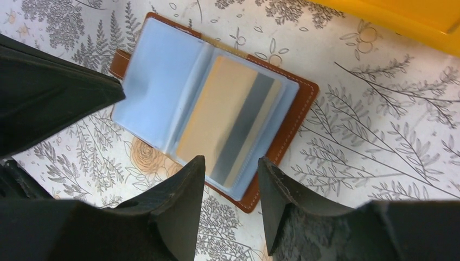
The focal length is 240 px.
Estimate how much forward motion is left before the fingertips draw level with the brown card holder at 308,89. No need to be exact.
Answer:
4 centimeters.
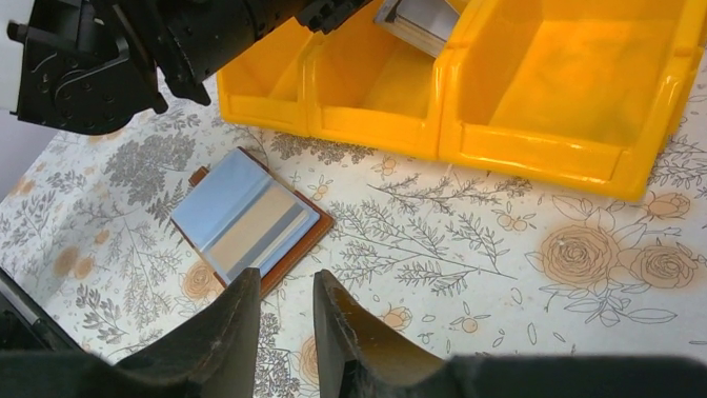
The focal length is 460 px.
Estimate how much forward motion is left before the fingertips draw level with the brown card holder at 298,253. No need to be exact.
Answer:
13 centimeters.
